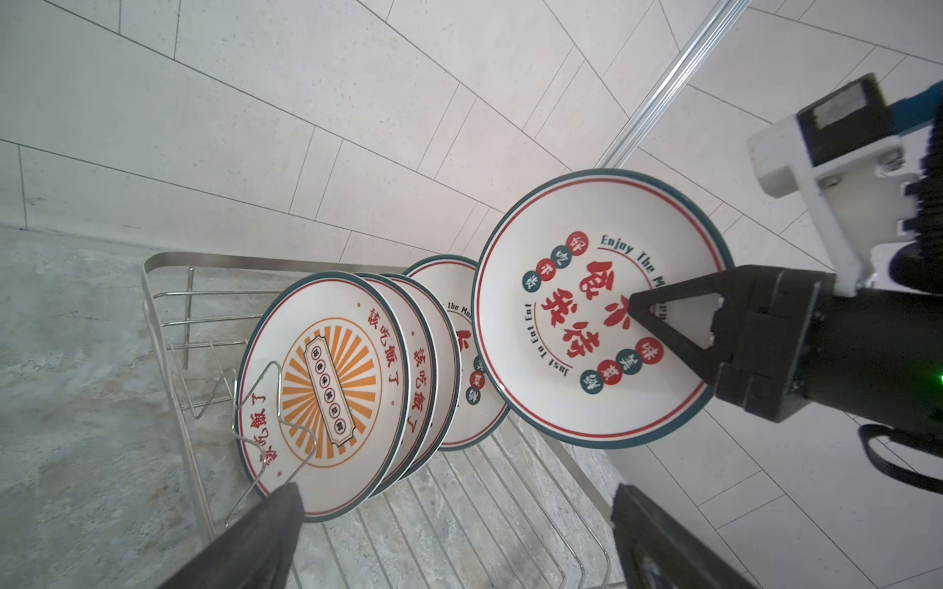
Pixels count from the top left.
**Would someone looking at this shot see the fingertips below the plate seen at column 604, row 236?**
Yes.

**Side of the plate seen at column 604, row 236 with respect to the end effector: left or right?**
Right for the plate seen at column 604, row 236.

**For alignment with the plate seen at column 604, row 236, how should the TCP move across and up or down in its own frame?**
It's 4.7 in right and 0.9 in up.

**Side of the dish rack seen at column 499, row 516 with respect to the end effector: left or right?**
Right for the dish rack seen at column 499, row 516.

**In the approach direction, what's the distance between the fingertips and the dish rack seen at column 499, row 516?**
It's 7.5 in.

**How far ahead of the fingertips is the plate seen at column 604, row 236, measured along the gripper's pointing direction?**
I'd say 7.5 in.

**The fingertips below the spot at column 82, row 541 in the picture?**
No.

